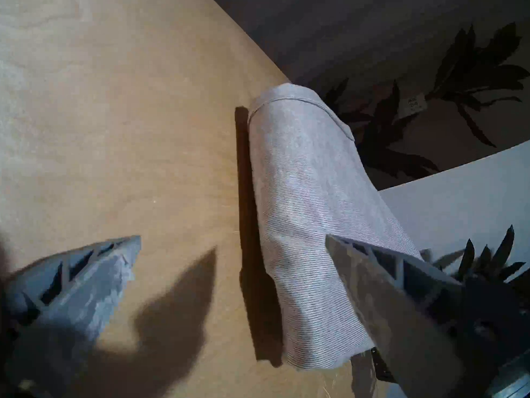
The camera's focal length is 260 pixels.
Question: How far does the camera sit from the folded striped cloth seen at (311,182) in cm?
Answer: 19.6 cm

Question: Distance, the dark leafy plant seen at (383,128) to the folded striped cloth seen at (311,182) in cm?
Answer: 113.1 cm

